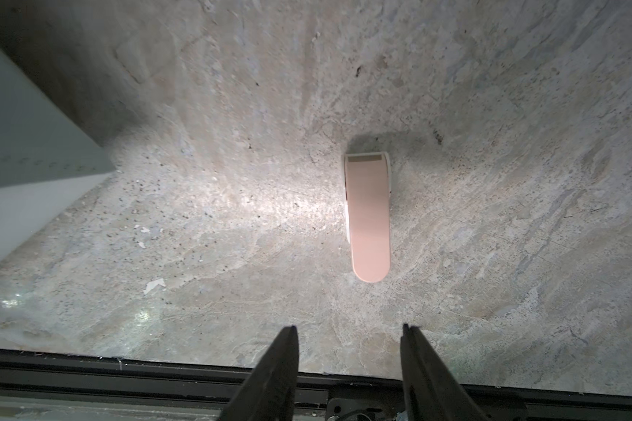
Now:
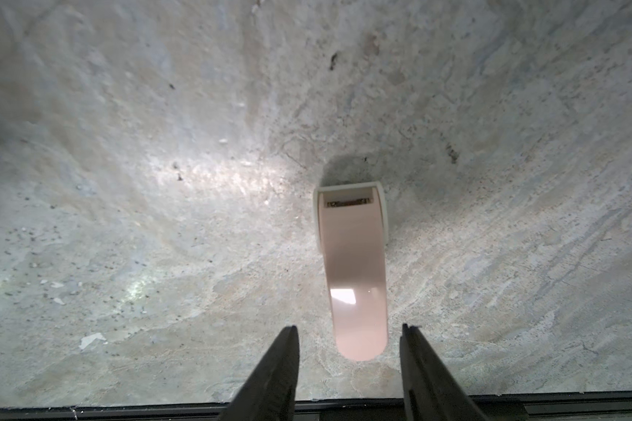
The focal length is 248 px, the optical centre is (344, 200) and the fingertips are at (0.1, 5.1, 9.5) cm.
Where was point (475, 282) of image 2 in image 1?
[463, 251]
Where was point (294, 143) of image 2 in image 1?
[329, 124]
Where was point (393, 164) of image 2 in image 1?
[396, 143]
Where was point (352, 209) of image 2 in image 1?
[367, 164]
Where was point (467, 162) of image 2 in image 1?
[449, 144]
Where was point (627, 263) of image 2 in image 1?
[591, 242]
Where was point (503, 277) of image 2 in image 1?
[487, 248]
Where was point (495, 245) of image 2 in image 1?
[477, 217]
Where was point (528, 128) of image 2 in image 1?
[490, 120]
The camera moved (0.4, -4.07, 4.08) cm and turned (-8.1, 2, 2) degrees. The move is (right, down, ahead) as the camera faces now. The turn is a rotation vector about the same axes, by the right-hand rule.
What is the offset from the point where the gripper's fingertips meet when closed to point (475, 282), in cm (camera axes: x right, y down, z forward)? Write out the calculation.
Same point in image 1: (463, 251)
Lens distortion: small
Without the rotation = (463, 251) rotated by (8.1, -2, -2) degrees = (452, 211)
Shift in y = 211 - 282 = -71 px
Pixels from centre = 211 - 200 = 11 px
Depth = (focal length * move down - pixels from centre * move ahead) / shift = (248 * (-4.07) - 11 * 4.08) / (-71) = (-1009.36 - 44.88) / (-71) = -1054.24 / (-71) = 14.8 cm
Right of the camera: about 7.8 cm
Down from the camera: about 4.6 cm
Offset = (right, down, depth) - fingertips = (7.8, 4.6, 14.8) - (0.1, 5.1, 9.5) = (7.7, -0.5, 5.3) cm
Is that point where the fingertips would close? no
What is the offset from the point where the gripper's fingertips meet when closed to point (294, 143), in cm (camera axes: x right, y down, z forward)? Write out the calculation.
Same point in image 1: (329, 124)
Lens distortion: small
Without the rotation = (329, 124) rotated by (8.1, -2, -2) degrees = (316, 84)
Shift in y = 84 - 143 = -59 px
Pixels from centre = 84 - 200 = -116 px
Depth = (focal length * move down - pixels from centre * move ahead) / shift = (248 * (-4.07) - (-116) * 4.08) / (-59) = (-1009.36 - (-473.28)) / (-59) = -536.08 / (-59) = 9.1 cm
Right of the camera = (x - centre x) * depth / focal length = (294 - 344) * 9.1 / 248 = -1.8 cm
Down from the camera = (y - centre y) * depth / focal length = (143 - 200) * 9.1 / 248 = -2.1 cm
Offset = (right, down, depth) - fingertips = (-1.8, -2.1, 9.1) - (0.1, 5.1, 9.5) = (-1.9, -7.2, -0.4) cm
Is that point where the fingertips would close? no
